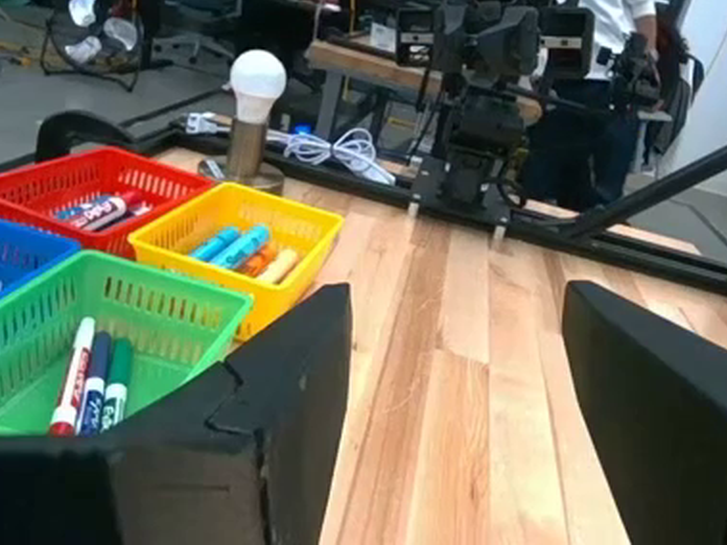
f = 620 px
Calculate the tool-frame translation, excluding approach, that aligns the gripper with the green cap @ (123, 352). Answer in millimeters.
185 left and 158 down
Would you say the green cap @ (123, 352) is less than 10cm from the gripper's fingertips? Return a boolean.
false
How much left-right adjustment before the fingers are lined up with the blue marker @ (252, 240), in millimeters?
137 left
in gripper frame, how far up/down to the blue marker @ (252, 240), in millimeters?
144 down
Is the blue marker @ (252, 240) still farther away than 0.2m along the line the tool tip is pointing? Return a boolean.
true
